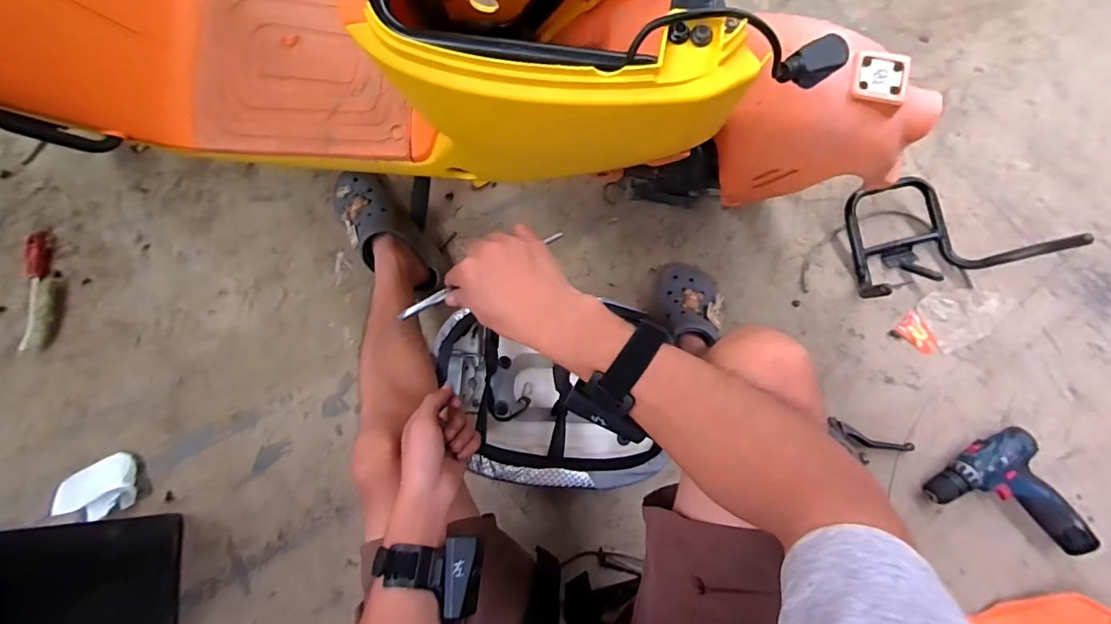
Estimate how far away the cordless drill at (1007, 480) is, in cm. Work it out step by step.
Endpoints: (928, 480), (1100, 547)
Physical size ≈ 29.7 cm
Apparent size = √((1100 − 928)² + (547 − 480)²) = 185 px
Focal length ≈ 470 px
Depth = focal length × physical size ÷ apparent size = 470 × 29.7 ÷ 185 = 75.5 cm
